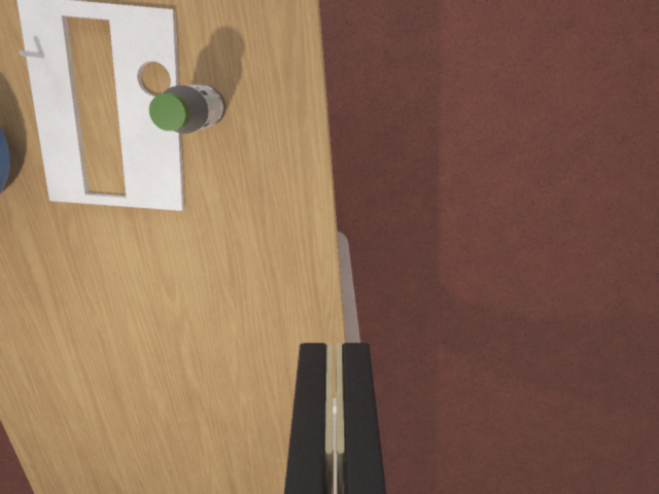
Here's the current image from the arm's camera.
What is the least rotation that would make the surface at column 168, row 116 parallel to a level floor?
0°
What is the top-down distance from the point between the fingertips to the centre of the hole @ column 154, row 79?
20cm
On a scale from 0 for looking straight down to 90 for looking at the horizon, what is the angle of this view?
21°
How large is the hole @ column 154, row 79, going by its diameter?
4cm
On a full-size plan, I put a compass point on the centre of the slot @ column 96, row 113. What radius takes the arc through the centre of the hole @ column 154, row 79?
8cm
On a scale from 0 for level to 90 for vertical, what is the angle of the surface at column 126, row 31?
0°
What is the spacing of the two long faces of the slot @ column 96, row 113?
5cm
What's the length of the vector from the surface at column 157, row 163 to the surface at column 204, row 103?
13cm
